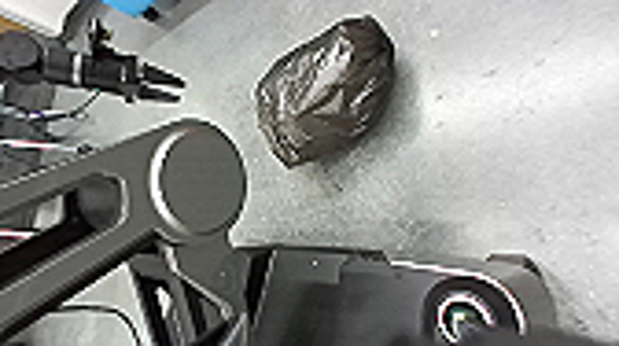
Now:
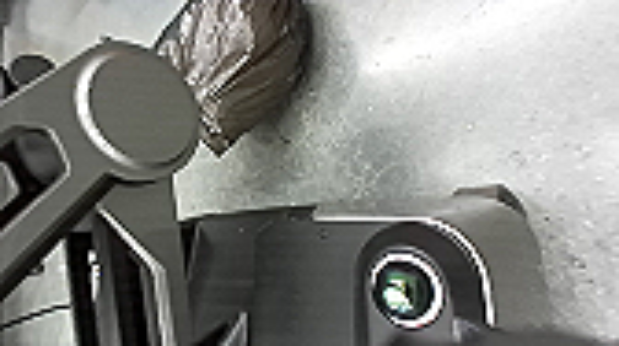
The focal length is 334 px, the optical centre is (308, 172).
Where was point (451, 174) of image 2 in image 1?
[483, 240]
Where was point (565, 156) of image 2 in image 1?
[577, 240]
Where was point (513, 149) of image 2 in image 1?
[536, 227]
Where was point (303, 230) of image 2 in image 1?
[379, 270]
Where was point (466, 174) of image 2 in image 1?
[496, 242]
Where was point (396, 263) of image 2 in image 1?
[457, 303]
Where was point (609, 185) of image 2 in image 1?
[610, 268]
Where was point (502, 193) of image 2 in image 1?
[526, 261]
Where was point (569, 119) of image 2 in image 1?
[581, 212]
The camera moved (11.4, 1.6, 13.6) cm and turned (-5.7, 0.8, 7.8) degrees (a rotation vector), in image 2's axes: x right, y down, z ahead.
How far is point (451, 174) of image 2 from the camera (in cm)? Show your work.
Same point in image 1: (483, 240)
Lens distortion: small
Without the rotation = (483, 240) rotated by (5.7, -0.8, -7.8) degrees = (480, 182)
Shift in x = 480 - 451 = 29 px
Pixels from centre = 480 - 308 = 172 px
Depth = (focal length × move right - pixels from centre × move ahead) / shift = (334 × 11.4 - 172 × 13.6) / 29 = (3807.6 - 2339.2) / 29 = 1468.4 / 29 = 50.6 cm
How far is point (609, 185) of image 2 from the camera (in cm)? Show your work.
Same point in image 1: (610, 268)
Lens distortion: small
Without the rotation = (610, 268) rotated by (5.7, -0.8, -7.8) degrees = (604, 192)
Shift in y = 192 - 185 = 7 px, too small to triangulate
Estimated depth ≈ 39.1 cm
